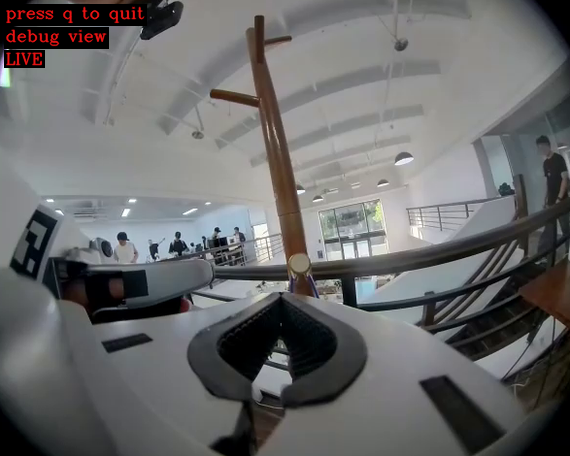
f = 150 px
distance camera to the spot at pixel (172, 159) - 2.9 m
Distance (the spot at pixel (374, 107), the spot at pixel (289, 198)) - 4.3 m
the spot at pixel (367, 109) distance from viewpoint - 2.7 m
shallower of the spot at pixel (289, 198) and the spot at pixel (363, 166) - the spot at pixel (289, 198)
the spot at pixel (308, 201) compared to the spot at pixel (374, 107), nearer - the spot at pixel (374, 107)
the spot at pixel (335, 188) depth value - 6.0 m
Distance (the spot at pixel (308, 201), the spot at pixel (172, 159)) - 5.1 m
